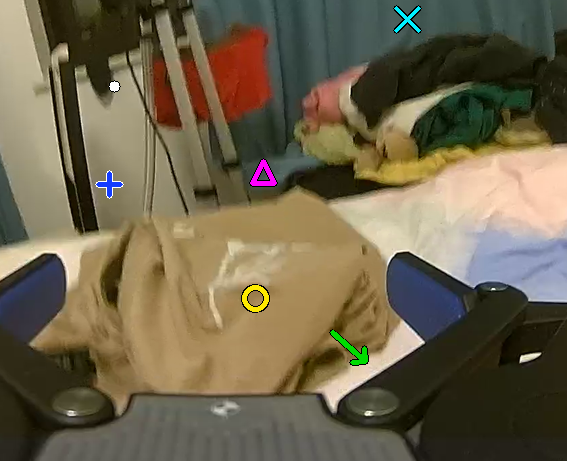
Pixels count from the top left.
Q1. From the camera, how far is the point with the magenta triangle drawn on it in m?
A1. ~1.333 m

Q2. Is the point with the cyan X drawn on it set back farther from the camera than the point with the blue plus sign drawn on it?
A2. nope

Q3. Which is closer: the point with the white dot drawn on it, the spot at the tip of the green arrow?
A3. the spot at the tip of the green arrow

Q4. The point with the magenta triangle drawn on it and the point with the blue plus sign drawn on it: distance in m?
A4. ~0.677 m

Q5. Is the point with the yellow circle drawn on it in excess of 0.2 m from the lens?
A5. yep

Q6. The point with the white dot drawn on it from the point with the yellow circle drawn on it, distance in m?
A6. ~1.460 m

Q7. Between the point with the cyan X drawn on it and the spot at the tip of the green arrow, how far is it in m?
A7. ~1.324 m

